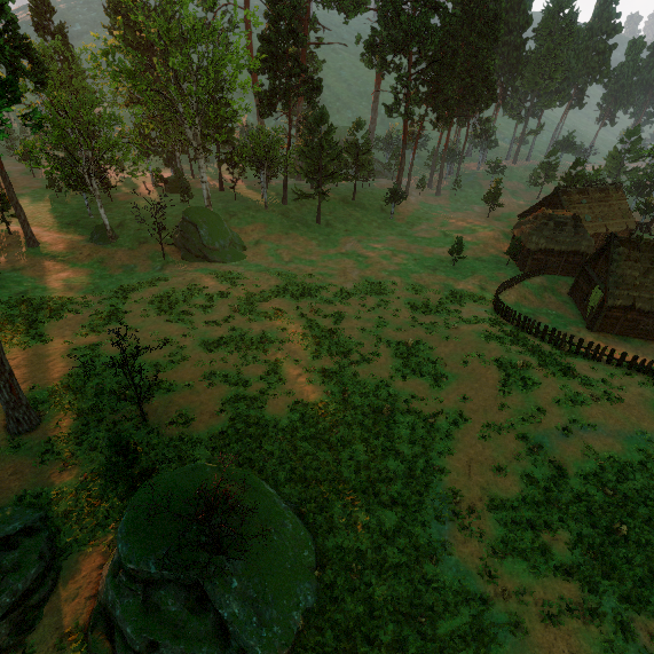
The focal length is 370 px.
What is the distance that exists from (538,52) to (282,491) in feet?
315

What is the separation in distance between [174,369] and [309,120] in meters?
36.8

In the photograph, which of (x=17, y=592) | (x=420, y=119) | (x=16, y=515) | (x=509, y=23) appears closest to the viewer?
(x=17, y=592)

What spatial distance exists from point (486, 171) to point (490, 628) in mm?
79742

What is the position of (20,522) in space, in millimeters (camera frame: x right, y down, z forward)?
(-12065, 7705, 13998)

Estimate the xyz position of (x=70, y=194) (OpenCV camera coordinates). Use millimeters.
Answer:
(-38840, -20013, 55967)

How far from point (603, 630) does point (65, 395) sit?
27.2m

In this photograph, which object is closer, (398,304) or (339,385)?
(339,385)

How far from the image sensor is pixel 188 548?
11.9 meters

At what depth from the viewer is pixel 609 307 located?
33.3m

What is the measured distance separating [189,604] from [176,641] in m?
0.96

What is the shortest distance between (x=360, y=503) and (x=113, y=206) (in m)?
52.4

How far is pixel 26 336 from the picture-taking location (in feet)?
84.9

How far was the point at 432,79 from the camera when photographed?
57.2 m

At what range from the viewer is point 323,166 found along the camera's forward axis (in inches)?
2015

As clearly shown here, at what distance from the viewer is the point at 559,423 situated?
20175 millimetres

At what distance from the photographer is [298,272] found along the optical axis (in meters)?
40.3

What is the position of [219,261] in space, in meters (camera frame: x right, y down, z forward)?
(-12.13, -7.28, 41.45)

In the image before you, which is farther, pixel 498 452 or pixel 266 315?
pixel 266 315

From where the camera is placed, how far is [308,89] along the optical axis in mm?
48404

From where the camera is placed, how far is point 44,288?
110 feet

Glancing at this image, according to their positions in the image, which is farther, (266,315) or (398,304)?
(398,304)

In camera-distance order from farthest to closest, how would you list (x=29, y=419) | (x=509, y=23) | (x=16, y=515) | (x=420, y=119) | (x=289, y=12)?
(x=509, y=23), (x=420, y=119), (x=289, y=12), (x=29, y=419), (x=16, y=515)
